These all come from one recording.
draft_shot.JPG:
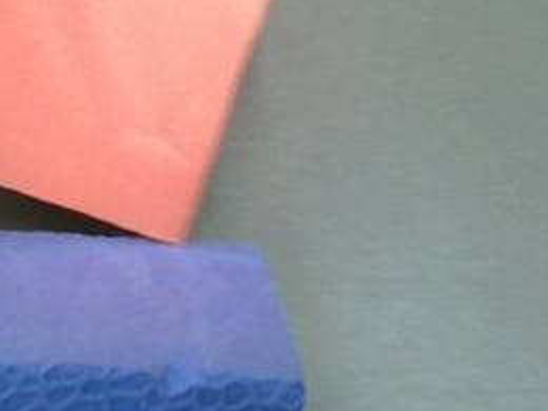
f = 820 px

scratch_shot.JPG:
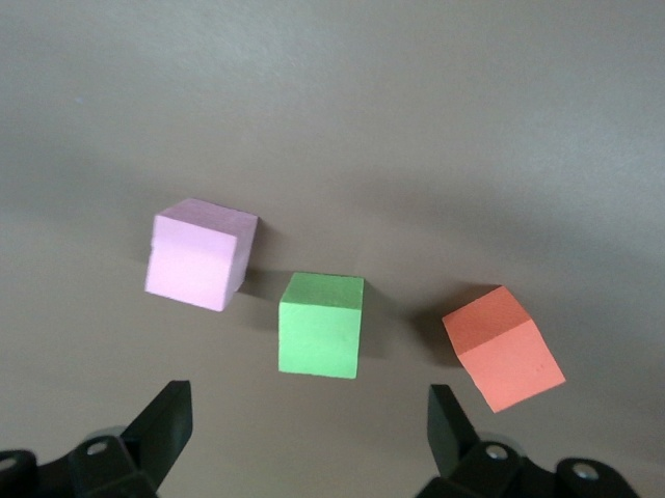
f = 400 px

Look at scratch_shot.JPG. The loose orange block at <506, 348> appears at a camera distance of 29.6 centimeters.
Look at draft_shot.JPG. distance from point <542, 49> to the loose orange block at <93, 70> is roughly 12.8 centimeters
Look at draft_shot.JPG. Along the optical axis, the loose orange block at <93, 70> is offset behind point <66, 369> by 4.2 centimeters.
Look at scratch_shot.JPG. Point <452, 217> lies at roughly 32.6 centimeters from the camera.
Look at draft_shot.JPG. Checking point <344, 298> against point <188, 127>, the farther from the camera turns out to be point <344, 298>.
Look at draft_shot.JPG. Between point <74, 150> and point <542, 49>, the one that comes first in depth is point <74, 150>.
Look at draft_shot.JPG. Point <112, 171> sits 15.9 centimeters from the camera.
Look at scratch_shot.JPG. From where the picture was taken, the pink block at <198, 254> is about 28.6 centimeters away.
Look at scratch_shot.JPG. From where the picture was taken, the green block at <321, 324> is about 29.9 centimeters away.
